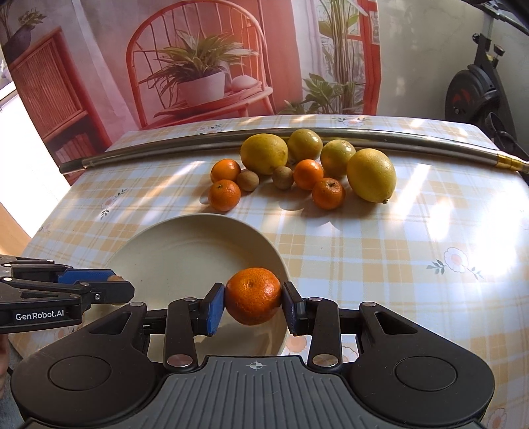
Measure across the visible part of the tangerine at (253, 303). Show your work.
Physical size: about 3.3 cm
Opposite edges: (253, 267), (253, 325)
Size in the image = 325 - 267 = 58 px
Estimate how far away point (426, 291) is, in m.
0.176
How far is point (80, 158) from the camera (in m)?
0.485
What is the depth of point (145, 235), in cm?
25.2
